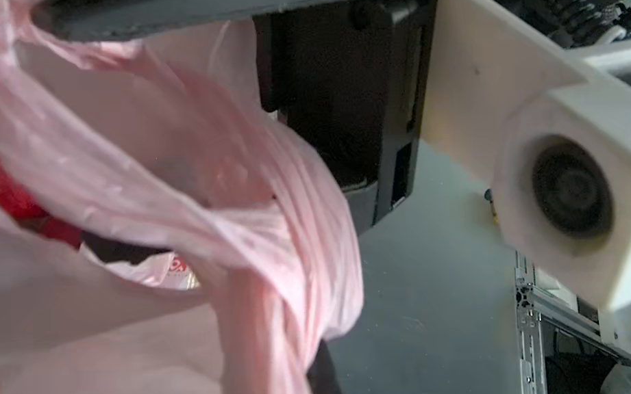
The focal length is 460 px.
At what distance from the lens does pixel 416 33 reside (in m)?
0.126

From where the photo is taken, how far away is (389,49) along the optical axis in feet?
0.398

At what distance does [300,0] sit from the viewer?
100 millimetres

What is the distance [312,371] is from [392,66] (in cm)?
7.5

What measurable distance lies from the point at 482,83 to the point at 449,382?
583mm

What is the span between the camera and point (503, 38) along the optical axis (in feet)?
0.359

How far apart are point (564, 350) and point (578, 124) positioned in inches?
38.78

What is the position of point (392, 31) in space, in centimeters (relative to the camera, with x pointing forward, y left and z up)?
(11.8, -2.0, 4.2)

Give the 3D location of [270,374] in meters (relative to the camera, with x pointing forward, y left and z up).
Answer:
(0.081, 0.008, -0.026)

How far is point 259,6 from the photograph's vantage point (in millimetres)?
96

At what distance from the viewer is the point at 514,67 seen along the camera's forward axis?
0.359 ft

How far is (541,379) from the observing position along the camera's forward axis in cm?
80.2

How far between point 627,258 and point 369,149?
71mm

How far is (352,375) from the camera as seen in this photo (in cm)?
52.4

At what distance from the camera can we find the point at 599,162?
0.089 m

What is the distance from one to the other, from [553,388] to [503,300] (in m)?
0.251

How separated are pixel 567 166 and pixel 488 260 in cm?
70.2

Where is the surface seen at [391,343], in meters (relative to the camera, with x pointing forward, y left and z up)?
(0.573, -0.086, -0.151)
